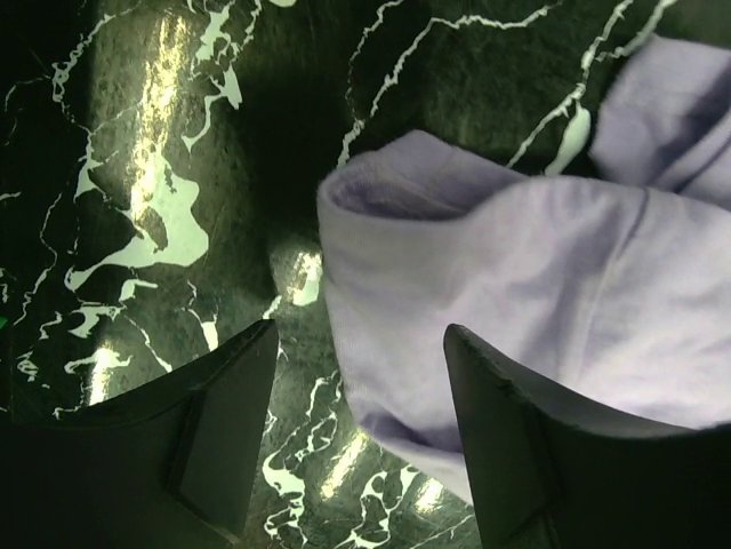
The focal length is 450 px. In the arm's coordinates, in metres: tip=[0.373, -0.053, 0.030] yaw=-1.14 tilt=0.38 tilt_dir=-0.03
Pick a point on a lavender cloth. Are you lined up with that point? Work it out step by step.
Lavender cloth: at (595, 280)
Going straight down, the gripper lands at: (357, 319)
Error right in the picture ≈ 0.076 m
Error up in the picture ≈ 0.020 m
Picture right, in the arm's axes = (cos(yaw), sin(yaw)) = (cos(-1.14), sin(-1.14)) = (0.418, -0.909)
Picture up, in the arm's axes = (-sin(yaw), cos(yaw)) = (0.909, 0.418)
Move = error right × picture right + error up × picture up = 0.076 × (0.418, -0.909) + 0.020 × (0.909, 0.418) = (0.050, -0.061) m
New position = tip + move = (0.373, -0.053) + (0.050, -0.061) = (0.423, -0.114) m
Distance to move = √(0.050² + (-0.061)²) = 0.079 m
Lined up (within 0.02 m)? 0.079 ≥ 0.02, so no
